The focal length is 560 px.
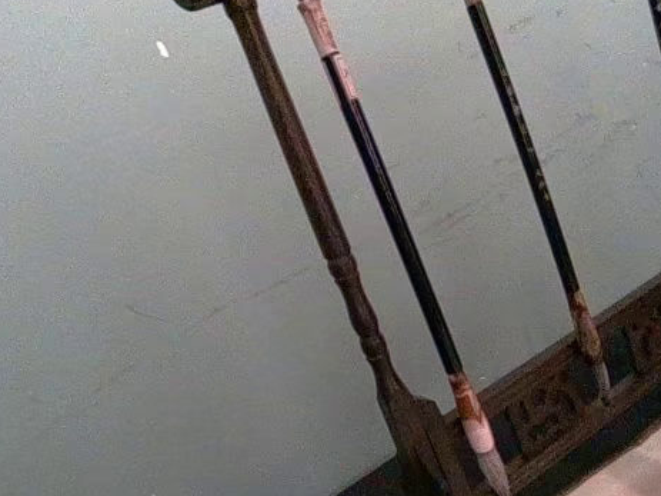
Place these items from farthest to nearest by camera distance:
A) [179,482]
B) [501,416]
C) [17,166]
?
[179,482] → [17,166] → [501,416]

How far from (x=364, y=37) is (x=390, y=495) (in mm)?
336

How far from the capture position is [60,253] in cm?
36.2

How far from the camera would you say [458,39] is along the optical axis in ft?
1.433

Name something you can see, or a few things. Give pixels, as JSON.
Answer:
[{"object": "wooden rack", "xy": [316, 220]}]

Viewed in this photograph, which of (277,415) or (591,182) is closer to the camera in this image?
(277,415)

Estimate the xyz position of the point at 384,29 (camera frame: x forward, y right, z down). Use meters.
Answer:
(0.418, 0.040, -0.160)

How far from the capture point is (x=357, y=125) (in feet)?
0.786

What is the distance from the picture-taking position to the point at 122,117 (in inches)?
14.53

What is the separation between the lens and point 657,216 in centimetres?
50.6

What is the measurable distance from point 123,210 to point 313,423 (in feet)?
0.670

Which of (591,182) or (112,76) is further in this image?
(591,182)

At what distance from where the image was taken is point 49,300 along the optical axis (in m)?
0.361

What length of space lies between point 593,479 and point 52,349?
349 millimetres

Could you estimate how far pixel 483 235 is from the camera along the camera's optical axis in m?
0.454

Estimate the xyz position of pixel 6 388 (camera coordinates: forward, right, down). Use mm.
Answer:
(356, -206, 89)

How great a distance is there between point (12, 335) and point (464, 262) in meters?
0.326

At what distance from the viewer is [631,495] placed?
0.313 m
